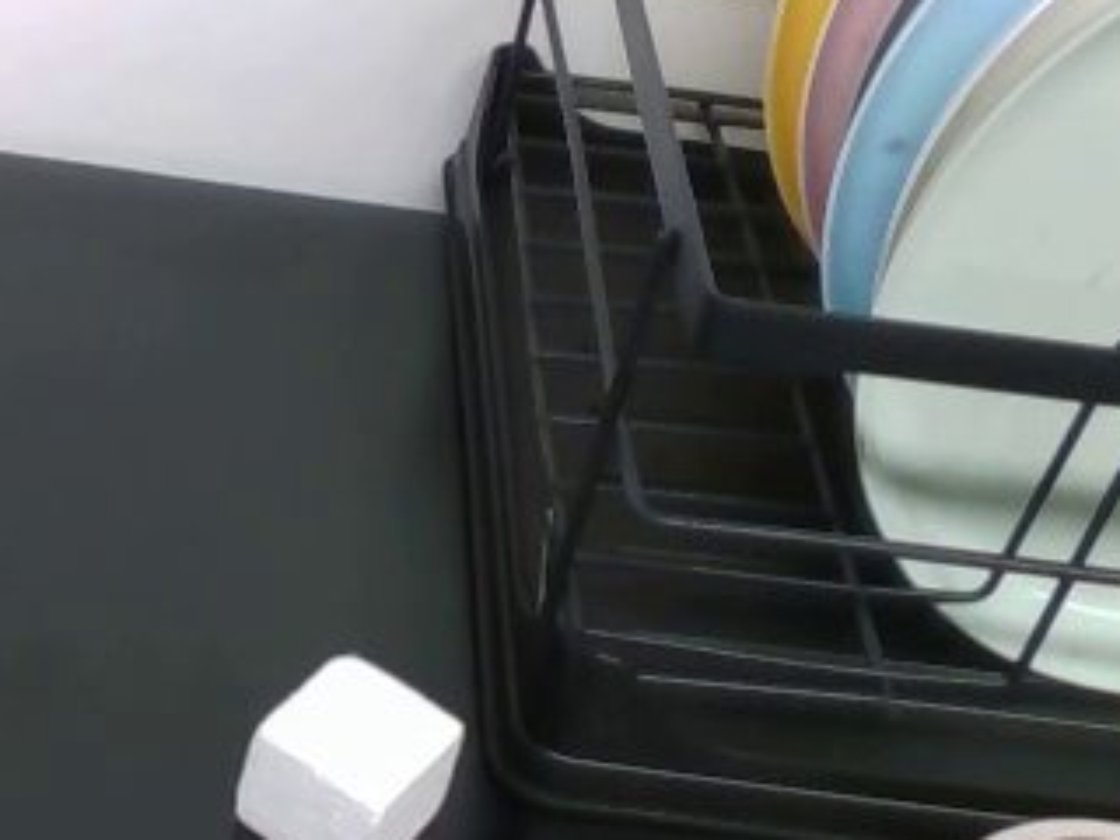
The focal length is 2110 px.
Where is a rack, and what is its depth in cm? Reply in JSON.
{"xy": [705, 642], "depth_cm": 52.6}
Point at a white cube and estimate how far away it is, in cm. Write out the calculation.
Location: (348, 775)
Edges: (270, 718), (424, 821)
Size in pixels = sqrt((424 - 270)^2 + (821 - 718)^2) = 185 px
True size ≈ 4.1 cm
Distance from the camera = focal length * true size / size in pixels = 2110 * 4.1 / 185 = 46.8 cm
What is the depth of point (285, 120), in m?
0.739
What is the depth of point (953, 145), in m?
0.487
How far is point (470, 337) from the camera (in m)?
0.635
